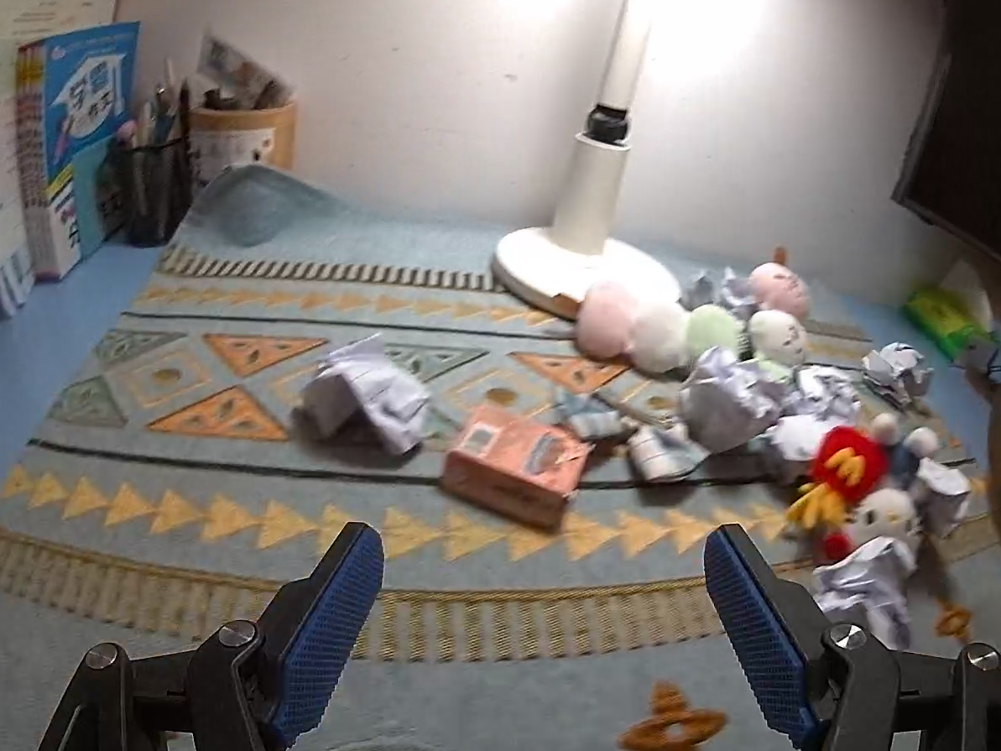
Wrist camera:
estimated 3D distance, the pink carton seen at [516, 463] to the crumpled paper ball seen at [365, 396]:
7 centimeters
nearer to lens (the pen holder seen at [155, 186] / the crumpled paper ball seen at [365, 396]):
the crumpled paper ball
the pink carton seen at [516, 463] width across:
6 centimeters
